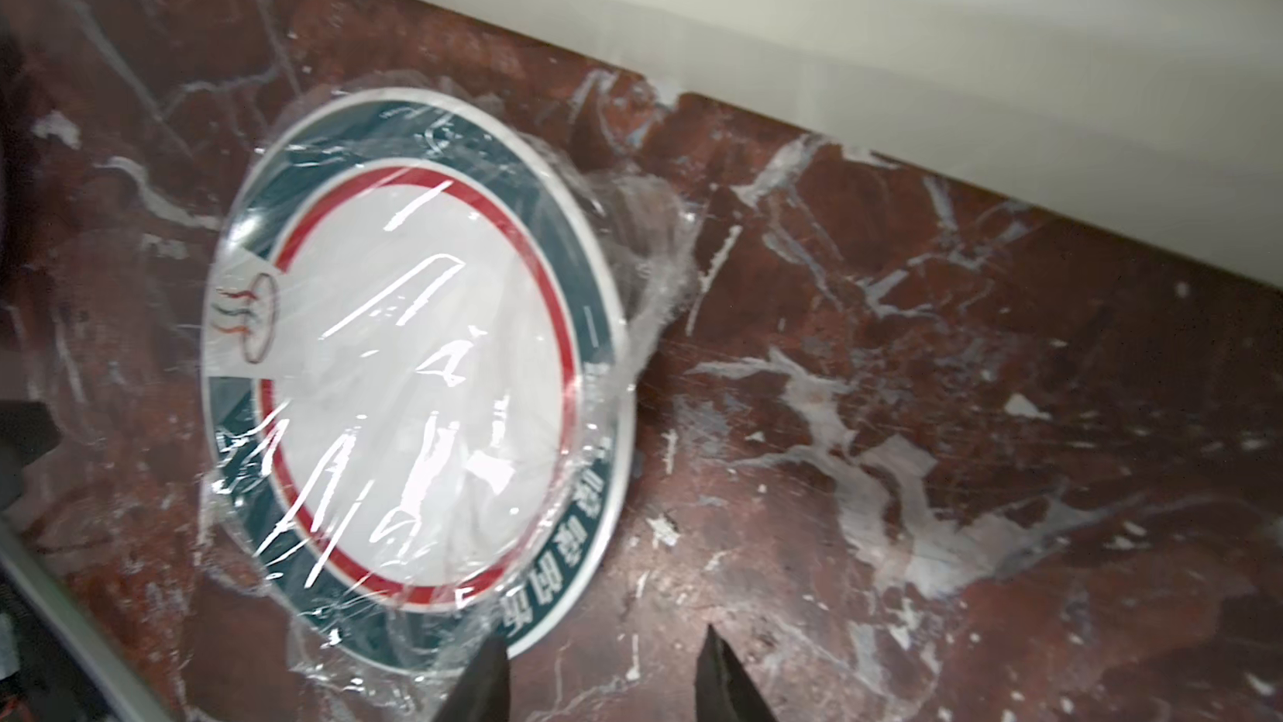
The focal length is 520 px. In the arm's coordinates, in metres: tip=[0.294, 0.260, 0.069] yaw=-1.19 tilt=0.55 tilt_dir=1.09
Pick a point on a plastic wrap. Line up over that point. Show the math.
Plastic wrap: pixel (448, 289)
Where the gripper would land: (685, 528)
Gap right in the image ≈ -0.083 m
Gap up in the image ≈ 0.068 m
Image right, in the arm's axes = (cos(yaw), sin(yaw)) = (cos(-1.19), sin(-1.19)) = (0.372, -0.928)
Image up, in the arm's axes = (-sin(yaw), cos(yaw)) = (0.928, 0.372)
Move = gap right × image right + gap up × image up = -0.083 × (0.372, -0.928) + 0.068 × (0.928, 0.372) = (0.032, 0.102) m
Target = tip + move = (0.294, 0.260) + (0.032, 0.102) = (0.326, 0.362) m
Distance to move = √(0.032² + 0.102²) = 0.107 m
Lined up to begin with (within 0.02 m)? 0.107 ≥ 0.02, so no
